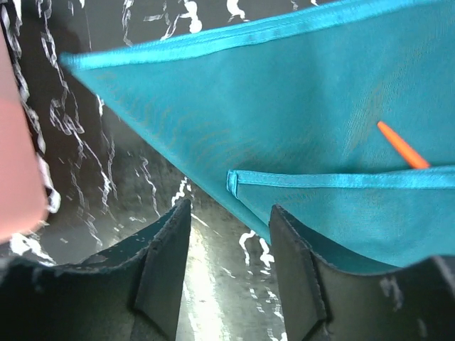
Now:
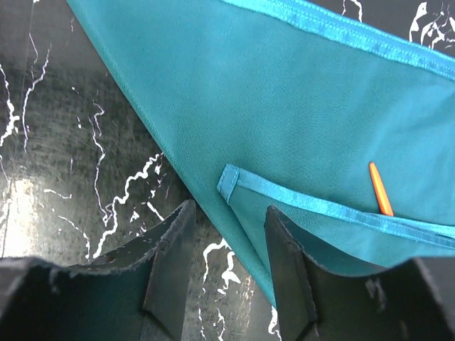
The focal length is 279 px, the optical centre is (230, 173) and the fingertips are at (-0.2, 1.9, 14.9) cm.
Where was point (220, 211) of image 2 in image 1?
[239, 207]
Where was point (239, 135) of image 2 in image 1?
[237, 144]
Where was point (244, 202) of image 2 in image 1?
[253, 196]
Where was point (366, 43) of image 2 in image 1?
[327, 20]
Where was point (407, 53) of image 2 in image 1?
[377, 3]
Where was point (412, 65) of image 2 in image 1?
[389, 10]
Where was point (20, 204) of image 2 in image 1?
[123, 232]
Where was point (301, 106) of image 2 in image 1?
[283, 102]
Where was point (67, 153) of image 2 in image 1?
[136, 193]
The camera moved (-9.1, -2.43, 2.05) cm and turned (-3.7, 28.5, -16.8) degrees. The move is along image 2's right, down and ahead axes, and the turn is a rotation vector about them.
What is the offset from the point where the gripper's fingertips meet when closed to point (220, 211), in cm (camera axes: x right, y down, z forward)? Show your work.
In image 1: (239, 207)
Lens distortion: small
With the camera's turn undone = (239, 207) rotated by (3.7, -28.5, 16.8) degrees = (83, 171)
Parallax in x = 83 - 220 = -137 px
Pixels from centre = 83 - 230 = -147 px
Depth = (focal length * move right - pixels from centre * move ahead) / parallax = (279 * (-9.1) - (-147) * 2.05) / (-137) = (-2538.9 - (-301.35)) / (-137) = -2237.55 / (-137) = 16.3 cm
Right of the camera = (x - centre x) * depth / focal length = (220 - 230) * 16.3 / 279 = -0.6 cm
Down from the camera = (y - centre y) * depth / focal length = (211 - 173) * 16.3 / 279 = 2.2 cm
Offset = (right, down, depth) - fingertips = (-0.6, 2.2, 16.3) - (-0.2, 1.9, 14.9) = (-0.4, 0.3, 1.4) cm
Between the fingers? maybe
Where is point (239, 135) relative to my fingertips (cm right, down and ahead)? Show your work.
In image 1: (237, 144)
Lens distortion: small
With the camera's turn undone = (237, 144) rotated by (3.7, -28.5, 16.8) degrees = (102, 103)
Parallax in x = 102 - 239 = -137 px
Pixels from centre = 102 - 230 = -128 px
Depth = (focal length * move right - pixels from centre * move ahead) / parallax = (279 * (-9.1) - (-128) * 2.05) / (-137) = (-2538.9 - (-262.4)) / (-137) = -2276.5 / (-137) = 16.6 cm
Right of the camera = (x - centre x) * depth / focal length = (239 - 230) * 16.6 / 279 = 0.5 cm
Down from the camera = (y - centre y) * depth / focal length = (135 - 173) * 16.6 / 279 = -2.3 cm
Offset = (right, down, depth) - fingertips = (0.5, -2.3, 16.6) - (-0.2, 1.9, 14.9) = (0.7, -4.2, 1.7) cm
Between the fingers? no
